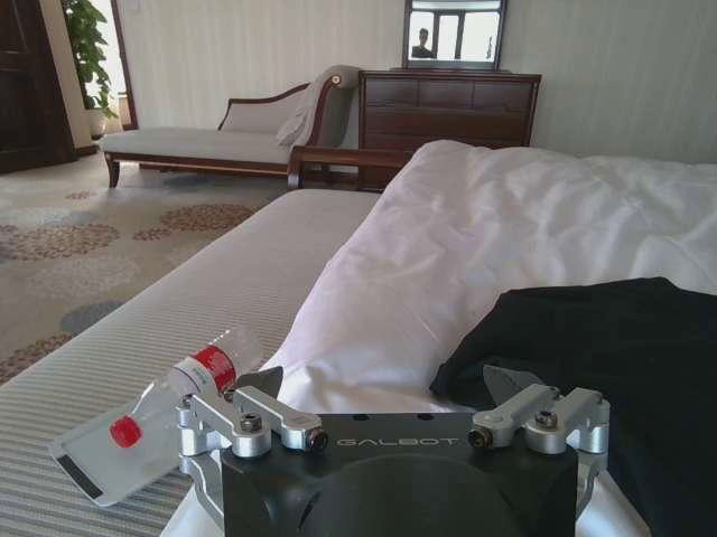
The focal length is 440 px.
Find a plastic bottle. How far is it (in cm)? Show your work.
Position in the image: (213, 368)
Edges: (113, 438), (255, 338)
Apparent size = √((255 − 113)² + (438 − 338)²) = 174 px
Real size ≈ 21.4 cm
Depth = focal length × real size / apparent size = 440 × 21.4 / 174 = 54.1 cm
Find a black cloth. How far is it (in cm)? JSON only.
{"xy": [633, 340], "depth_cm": 41.0}
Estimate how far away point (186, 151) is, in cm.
309.5
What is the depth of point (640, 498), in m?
0.259
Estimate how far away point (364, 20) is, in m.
3.223
